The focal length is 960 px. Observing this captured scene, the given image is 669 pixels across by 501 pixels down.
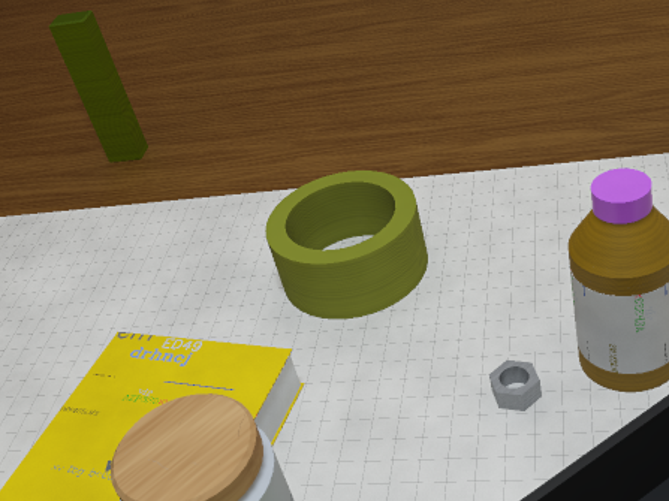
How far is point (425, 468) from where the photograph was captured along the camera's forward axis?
0.518m

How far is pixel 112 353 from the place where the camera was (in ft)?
2.000

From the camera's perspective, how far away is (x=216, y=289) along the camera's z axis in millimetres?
690

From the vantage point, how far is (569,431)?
51.4 cm

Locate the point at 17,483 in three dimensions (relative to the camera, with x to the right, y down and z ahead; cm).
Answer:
(-17.7, 13.0, 53.9)

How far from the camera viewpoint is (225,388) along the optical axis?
1.839 ft

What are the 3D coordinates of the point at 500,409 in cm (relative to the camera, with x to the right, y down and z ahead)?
(9.5, 9.0, 53.9)

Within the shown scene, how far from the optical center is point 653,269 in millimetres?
474

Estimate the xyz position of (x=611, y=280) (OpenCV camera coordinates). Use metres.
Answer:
(0.141, 0.015, 0.480)

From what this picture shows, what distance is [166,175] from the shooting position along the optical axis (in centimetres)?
228.2

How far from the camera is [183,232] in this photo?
75.8 cm

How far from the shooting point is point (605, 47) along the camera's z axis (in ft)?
7.527
